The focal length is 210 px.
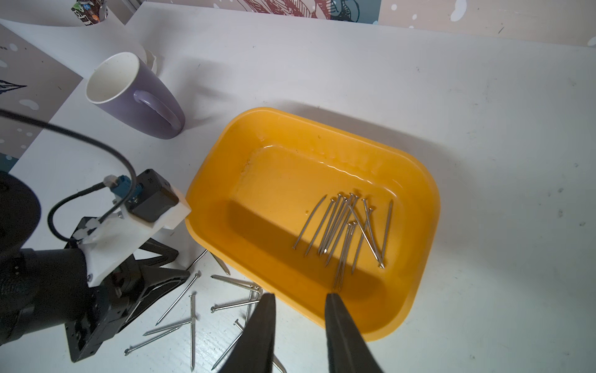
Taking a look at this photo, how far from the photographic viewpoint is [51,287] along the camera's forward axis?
0.15 meters

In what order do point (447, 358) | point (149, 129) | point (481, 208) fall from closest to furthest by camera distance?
1. point (447, 358)
2. point (481, 208)
3. point (149, 129)

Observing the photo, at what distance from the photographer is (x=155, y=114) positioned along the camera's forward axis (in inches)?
11.71

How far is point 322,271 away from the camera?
9.45 inches

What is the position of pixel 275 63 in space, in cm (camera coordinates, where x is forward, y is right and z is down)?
(36.7, -4.0, -19.8)

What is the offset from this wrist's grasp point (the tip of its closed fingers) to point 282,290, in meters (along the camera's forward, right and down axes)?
(0.091, -0.015, 0.038)

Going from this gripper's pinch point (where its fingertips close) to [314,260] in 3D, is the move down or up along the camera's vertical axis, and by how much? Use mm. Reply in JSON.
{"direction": "down", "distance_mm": 33}

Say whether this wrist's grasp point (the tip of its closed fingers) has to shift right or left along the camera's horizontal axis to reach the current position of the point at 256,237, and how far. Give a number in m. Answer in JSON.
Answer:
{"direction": "left", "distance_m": 0.055}

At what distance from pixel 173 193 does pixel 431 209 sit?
0.24 meters

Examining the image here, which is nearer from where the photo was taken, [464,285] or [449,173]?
[464,285]

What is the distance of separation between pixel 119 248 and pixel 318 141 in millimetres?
217

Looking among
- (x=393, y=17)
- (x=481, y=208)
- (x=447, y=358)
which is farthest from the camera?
(x=393, y=17)

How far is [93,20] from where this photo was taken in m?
0.35

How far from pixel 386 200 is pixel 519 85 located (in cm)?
22.9

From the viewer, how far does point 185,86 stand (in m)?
0.39

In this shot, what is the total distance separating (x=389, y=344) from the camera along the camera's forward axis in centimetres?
21.0

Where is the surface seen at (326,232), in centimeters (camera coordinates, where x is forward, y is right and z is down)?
(25.1, 3.4, 5.4)

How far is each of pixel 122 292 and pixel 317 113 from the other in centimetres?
29.2

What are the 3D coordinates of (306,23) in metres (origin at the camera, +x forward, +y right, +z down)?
(0.387, 0.014, -0.277)

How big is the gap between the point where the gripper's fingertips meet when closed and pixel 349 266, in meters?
0.16

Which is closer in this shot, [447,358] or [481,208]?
[447,358]

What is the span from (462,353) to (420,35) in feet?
1.28

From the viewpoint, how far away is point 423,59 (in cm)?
31.3

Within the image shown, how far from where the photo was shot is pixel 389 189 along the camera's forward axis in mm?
254

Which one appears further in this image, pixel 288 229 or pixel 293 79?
pixel 293 79

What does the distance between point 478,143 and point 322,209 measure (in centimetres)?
20.6

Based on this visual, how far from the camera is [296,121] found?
0.24 metres
